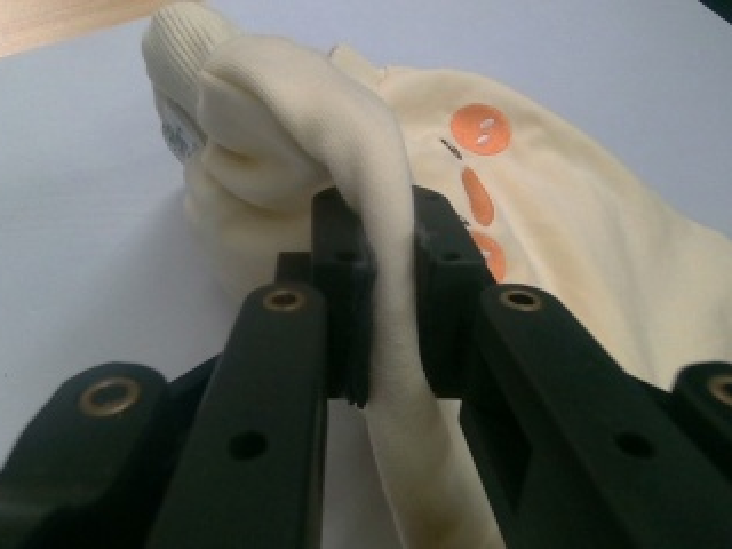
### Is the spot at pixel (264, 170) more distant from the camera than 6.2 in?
nope

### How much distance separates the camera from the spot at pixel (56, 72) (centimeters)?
22 cm

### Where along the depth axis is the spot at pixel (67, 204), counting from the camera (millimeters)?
188 mm

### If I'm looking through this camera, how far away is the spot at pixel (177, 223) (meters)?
0.20 m

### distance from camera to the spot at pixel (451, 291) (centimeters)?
9 cm

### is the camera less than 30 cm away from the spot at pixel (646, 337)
yep

